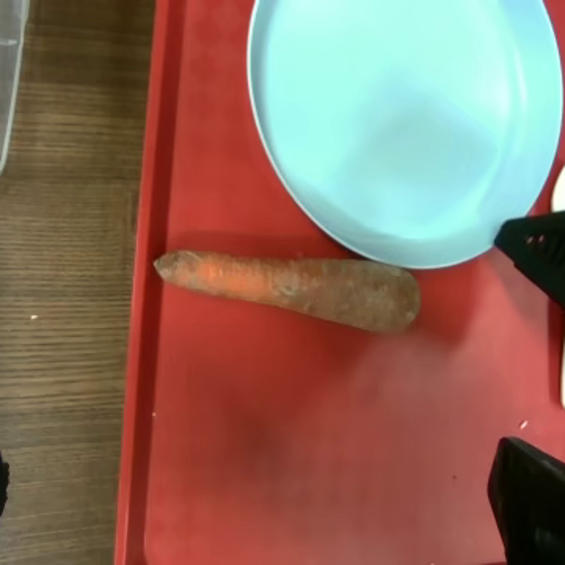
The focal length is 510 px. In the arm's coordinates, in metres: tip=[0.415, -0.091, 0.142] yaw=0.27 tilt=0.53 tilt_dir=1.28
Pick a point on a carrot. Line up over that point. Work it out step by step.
Carrot: pixel (352, 292)
Going straight down, the gripper lands at: (147, 351)
Offset right in the picture ~ 0.092 m
Offset up in the picture ~ 0.029 m
Picture right, in the arm's axes = (cos(yaw), sin(yaw)) = (cos(0.27), sin(0.27)) = (0.964, 0.267)
Picture up, in the arm's axes = (-sin(yaw), cos(yaw)) = (-0.267, 0.964)
Move = offset right * picture right + offset up * picture up = 0.092 * (0.964, 0.267) + 0.029 * (-0.267, 0.964) = (0.081, 0.053) m
Goal = tip + move = (0.415, -0.091) + (0.081, 0.053) = (0.496, -0.038) m
Length of the move = sqrt(0.081**2 + 0.053**2) = 0.097 m
Lined up already (within 0.02 m)? 0.097 >= 0.02, so no
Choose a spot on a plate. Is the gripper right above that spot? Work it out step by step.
Plate: pixel (408, 87)
Going straight down, the gripper lands at: (147, 351)
Offset right in the picture ~ 0.136 m
Offset up in the picture ~ 0.138 m
Picture right, in the arm's axes = (cos(yaw), sin(yaw)) = (cos(0.27), sin(0.27)) = (0.964, 0.267)
Picture up, in the arm's axes = (-sin(yaw), cos(yaw)) = (-0.267, 0.964)
Move = offset right * picture right + offset up * picture up = 0.136 * (0.964, 0.267) + 0.138 * (-0.267, 0.964) = (0.094, 0.169) m
Goal = tip + move = (0.415, -0.091) + (0.094, 0.169) = (0.509, 0.078) m
Length of the move = sqrt(0.094**2 + 0.169**2) = 0.193 m
Lined up (within 0.02 m)? 0.193 >= 0.02, so no
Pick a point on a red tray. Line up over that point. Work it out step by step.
Red tray: pixel (314, 429)
Going straight down, the gripper lands at: (147, 351)
Offset right in the picture ~ 0.087 m
Offset up in the picture ~ -0.044 m
Picture right, in the arm's axes = (cos(yaw), sin(yaw)) = (cos(0.27), sin(0.27)) = (0.964, 0.267)
Picture up, in the arm's axes = (-sin(yaw), cos(yaw)) = (-0.267, 0.964)
Move = offset right * picture right + offset up * picture up = 0.087 * (0.964, 0.267) + (-0.044) * (-0.267, 0.964) = (0.096, -0.019) m
Goal = tip + move = (0.415, -0.091) + (0.096, -0.019) = (0.511, -0.110) m
Length of the move = sqrt(0.096**2 + (-0.019)**2) = 0.098 m
Lined up already (within 0.02 m)? 0.098 >= 0.02, so no
